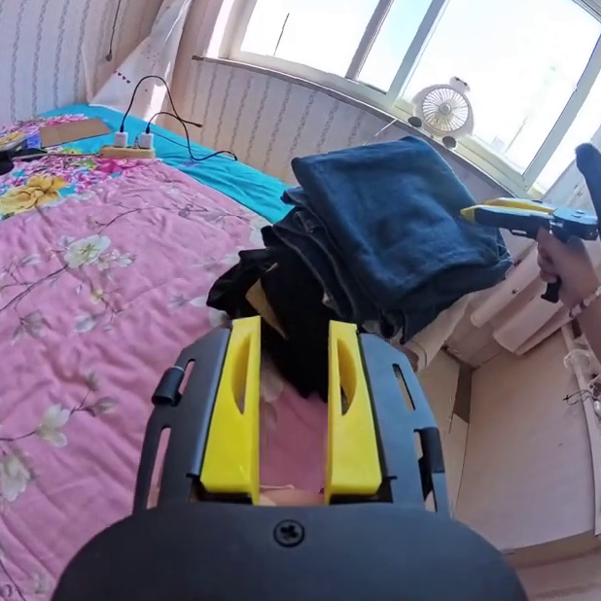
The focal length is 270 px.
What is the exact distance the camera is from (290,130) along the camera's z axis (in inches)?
51.86

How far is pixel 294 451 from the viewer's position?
1.166 feet

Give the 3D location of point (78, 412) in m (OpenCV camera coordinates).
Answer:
(-0.300, 0.145, 0.275)

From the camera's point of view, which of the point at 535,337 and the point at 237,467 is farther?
the point at 535,337

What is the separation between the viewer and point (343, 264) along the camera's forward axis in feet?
1.184

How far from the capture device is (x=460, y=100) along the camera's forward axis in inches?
36.96

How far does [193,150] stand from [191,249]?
0.592 m

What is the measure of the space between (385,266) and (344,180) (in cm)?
15.2

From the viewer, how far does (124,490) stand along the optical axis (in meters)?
0.238

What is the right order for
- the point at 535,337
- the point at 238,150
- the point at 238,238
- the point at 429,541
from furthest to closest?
the point at 238,150, the point at 535,337, the point at 238,238, the point at 429,541

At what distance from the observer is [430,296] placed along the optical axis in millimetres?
338

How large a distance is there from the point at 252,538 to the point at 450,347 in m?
1.818

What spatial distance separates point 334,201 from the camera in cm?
36.6

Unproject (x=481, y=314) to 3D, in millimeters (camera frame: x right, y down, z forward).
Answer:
(901, 58, 1184)

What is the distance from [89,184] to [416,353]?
0.919 meters

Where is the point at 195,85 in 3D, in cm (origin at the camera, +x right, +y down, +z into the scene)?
(-66.0, -138.0, 136.4)

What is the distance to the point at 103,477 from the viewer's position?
0.776ft

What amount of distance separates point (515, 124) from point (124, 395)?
5.892 feet

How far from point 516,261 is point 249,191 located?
120.6 cm

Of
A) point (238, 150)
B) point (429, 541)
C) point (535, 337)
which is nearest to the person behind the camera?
point (429, 541)

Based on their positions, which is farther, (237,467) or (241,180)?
(241,180)

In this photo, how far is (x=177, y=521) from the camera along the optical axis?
4.3 centimetres

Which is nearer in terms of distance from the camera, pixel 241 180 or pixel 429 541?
pixel 429 541
